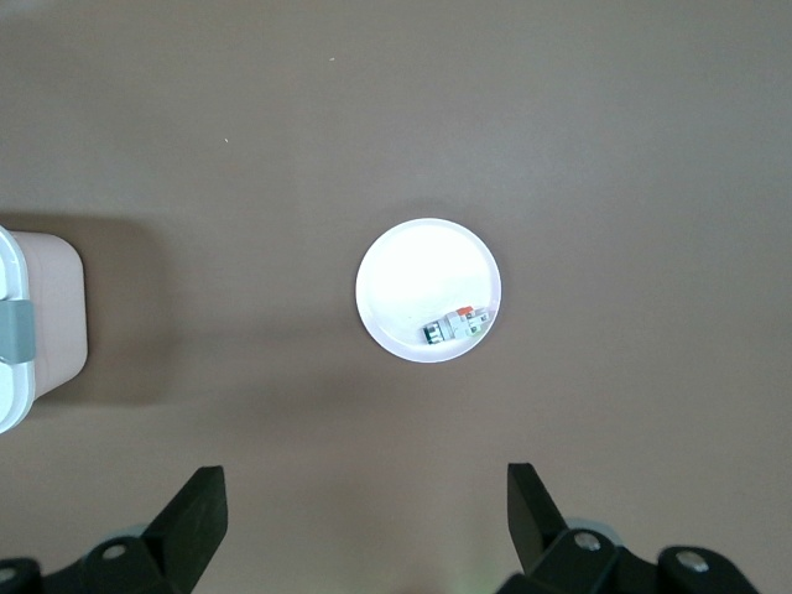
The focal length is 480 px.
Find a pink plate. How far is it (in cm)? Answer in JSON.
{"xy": [396, 279], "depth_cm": 62.3}
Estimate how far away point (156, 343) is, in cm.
64.1
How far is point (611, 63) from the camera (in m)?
0.59
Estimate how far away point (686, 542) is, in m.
0.67
